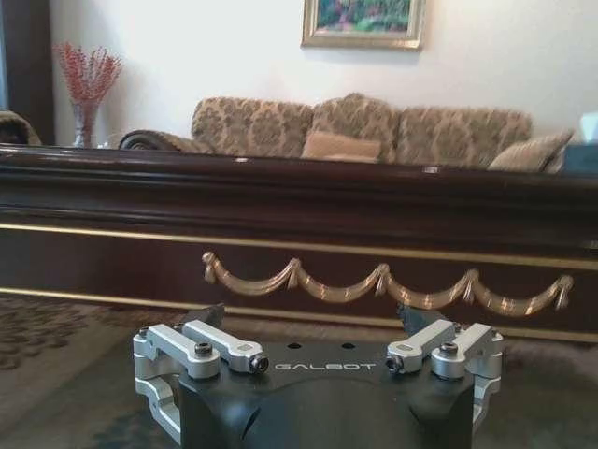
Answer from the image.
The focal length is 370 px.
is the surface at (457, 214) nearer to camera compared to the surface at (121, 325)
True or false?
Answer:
True.
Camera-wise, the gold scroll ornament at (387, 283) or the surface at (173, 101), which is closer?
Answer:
The gold scroll ornament at (387, 283).
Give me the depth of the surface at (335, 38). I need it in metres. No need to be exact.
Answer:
2.4 m.
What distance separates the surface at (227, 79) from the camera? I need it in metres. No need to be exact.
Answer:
2.5 m.
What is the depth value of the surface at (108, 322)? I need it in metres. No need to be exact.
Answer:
1.2 m.
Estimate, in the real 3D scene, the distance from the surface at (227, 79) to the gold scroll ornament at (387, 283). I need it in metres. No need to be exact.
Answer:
2.4 m.
